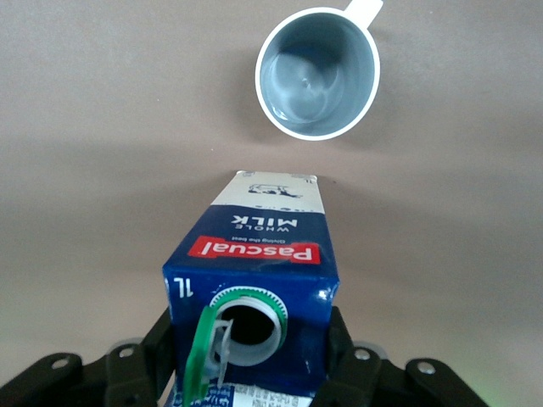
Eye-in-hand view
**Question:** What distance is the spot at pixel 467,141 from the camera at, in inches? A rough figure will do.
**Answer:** 12

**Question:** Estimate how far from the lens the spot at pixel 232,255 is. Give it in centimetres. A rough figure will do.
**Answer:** 14

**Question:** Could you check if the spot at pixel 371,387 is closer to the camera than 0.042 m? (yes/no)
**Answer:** No.

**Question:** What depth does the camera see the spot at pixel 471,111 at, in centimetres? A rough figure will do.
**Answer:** 31

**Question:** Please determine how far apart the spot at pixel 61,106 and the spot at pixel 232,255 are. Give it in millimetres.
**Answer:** 279

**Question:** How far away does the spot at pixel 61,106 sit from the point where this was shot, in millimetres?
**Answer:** 314

